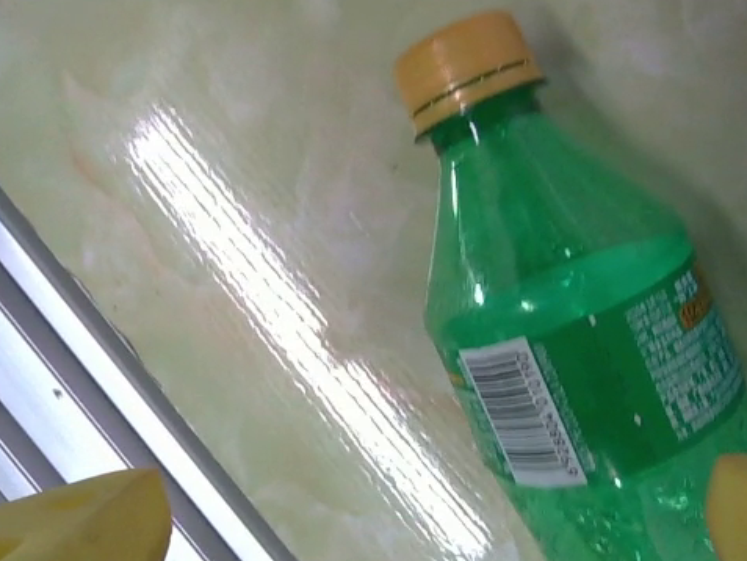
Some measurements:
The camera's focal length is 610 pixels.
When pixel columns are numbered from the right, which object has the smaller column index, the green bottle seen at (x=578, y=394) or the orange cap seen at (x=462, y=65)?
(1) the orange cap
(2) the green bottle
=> 2
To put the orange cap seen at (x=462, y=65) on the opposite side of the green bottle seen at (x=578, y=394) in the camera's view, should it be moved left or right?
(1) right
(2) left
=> 1
